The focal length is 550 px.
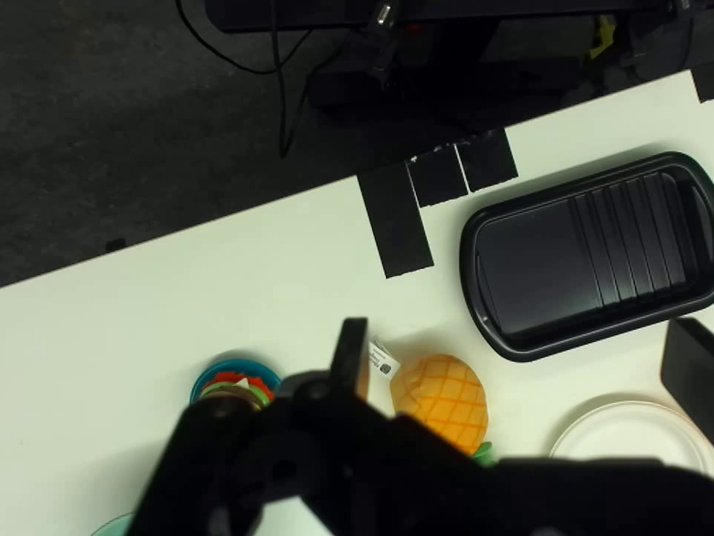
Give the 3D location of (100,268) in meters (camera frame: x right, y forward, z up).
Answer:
(-0.253, 0.567, 0.000)

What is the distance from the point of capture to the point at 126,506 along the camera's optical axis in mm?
591

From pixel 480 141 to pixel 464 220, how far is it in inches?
3.09

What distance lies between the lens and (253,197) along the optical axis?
1364 mm

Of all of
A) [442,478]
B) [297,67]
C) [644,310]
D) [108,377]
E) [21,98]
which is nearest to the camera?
[442,478]

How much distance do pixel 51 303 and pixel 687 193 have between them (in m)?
0.633

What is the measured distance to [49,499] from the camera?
0.596 meters

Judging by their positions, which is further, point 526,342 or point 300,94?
point 300,94

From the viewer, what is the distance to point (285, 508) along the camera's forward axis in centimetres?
57.8

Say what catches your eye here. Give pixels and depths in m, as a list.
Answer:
- floor (76, 149): 1.400 m
- white plate (627, 438): 0.541 m

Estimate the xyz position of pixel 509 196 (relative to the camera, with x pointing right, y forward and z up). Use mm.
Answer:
(151, 530, 71)

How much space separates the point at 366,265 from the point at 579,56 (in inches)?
37.72

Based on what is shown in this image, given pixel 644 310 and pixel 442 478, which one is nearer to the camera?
pixel 442 478

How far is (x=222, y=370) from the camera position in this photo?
0.555m

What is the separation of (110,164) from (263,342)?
102.9 cm

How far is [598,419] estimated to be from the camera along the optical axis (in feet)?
1.763

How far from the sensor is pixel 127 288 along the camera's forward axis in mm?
566

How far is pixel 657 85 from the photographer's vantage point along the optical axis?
19.95 inches
